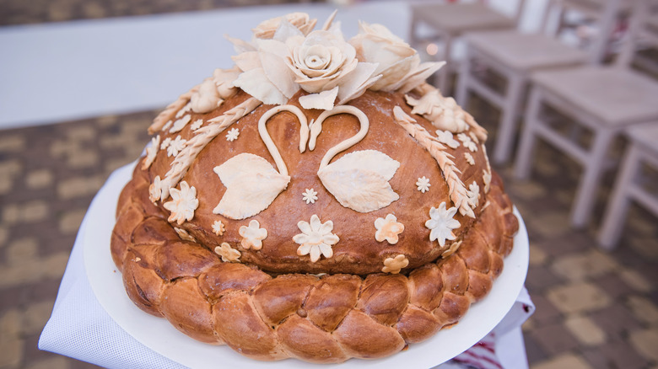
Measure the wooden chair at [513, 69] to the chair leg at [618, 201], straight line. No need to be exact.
About 0.6 m apart.
